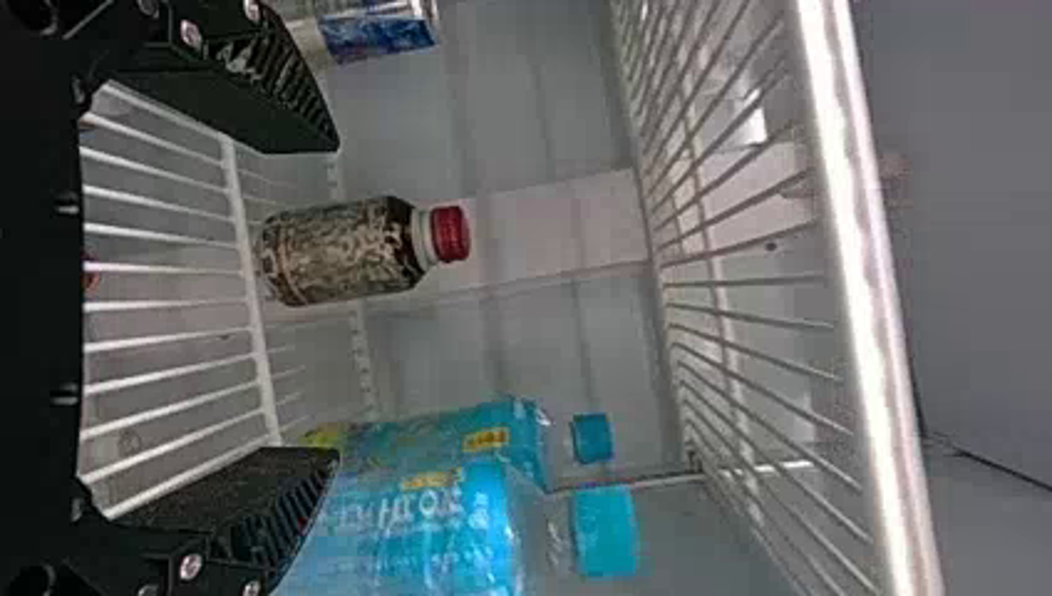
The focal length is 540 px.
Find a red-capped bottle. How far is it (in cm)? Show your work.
Location: (346, 252)
Edge pixels: (261, 263), (467, 233)
Size in the image = √((467 - 261)² + (263 - 233)²) = 208 px
True size ≈ 13.0 cm
Distance = focal length × true size / size in the image = 540 × 13.0 / 208 = 33.8 cm
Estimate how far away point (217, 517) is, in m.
0.115
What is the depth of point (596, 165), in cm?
49.9
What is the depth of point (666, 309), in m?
0.472
